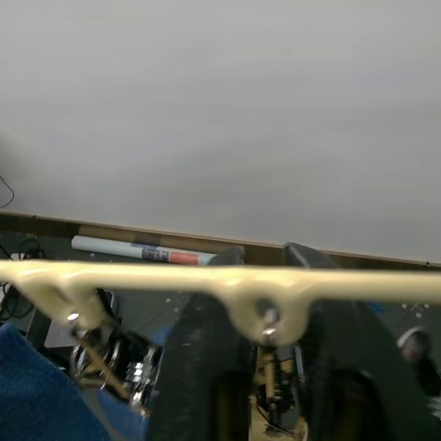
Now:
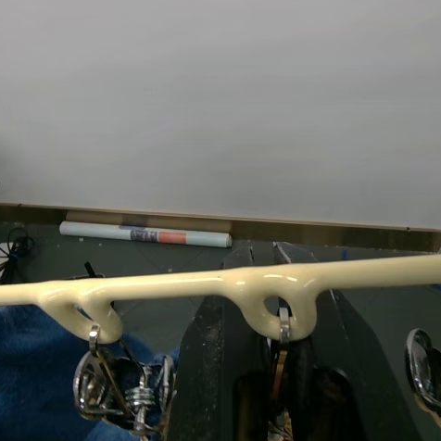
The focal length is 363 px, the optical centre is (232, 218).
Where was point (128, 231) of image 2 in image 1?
[140, 249]
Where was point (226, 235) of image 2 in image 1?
hidden
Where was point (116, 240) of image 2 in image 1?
[127, 257]
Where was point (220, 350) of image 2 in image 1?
on the gripper
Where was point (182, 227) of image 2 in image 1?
[194, 248]
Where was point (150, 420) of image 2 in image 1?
on the gripper
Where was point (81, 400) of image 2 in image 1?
on the gripper
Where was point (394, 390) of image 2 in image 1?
on the gripper
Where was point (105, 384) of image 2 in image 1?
on the gripper
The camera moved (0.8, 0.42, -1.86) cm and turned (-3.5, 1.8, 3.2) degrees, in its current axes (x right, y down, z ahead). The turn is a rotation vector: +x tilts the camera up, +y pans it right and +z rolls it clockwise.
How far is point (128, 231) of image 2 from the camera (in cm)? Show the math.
Same point in image 1: (140, 249)
Lens distortion: small
Without the rotation = (140, 249) rotated by (3.5, -1.8, -3.2) degrees = (129, 232)
Parallax in x = 129 − 128 = 1 px, too small to triangulate
Depth ≈ 115.2 cm
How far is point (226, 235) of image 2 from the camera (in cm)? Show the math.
Same point in image 1: hidden, so can't triangulate
Depth ≈ 112.3 cm
